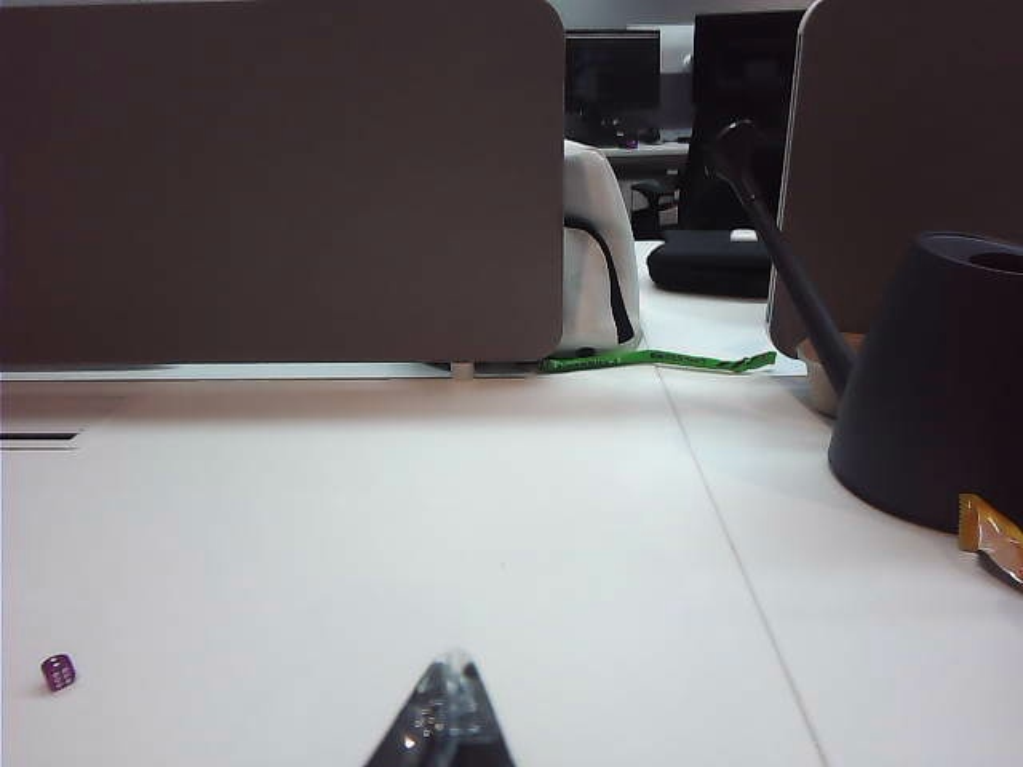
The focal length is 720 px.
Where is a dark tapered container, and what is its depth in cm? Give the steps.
Position in the image: (942, 376)
Edge pixels: (925, 235), (925, 526)
Apparent size = 526 - 235 = 291 px
Real size ≈ 19.0 cm
Distance from the camera = focal length × real size / apparent size = 720 × 19.0 / 291 = 47.0 cm
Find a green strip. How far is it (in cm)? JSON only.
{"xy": [611, 361], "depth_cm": 76.1}
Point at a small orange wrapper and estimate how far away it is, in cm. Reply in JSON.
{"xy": [990, 536], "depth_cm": 43.2}
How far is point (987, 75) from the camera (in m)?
0.597
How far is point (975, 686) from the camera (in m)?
0.349
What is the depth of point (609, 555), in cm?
45.1
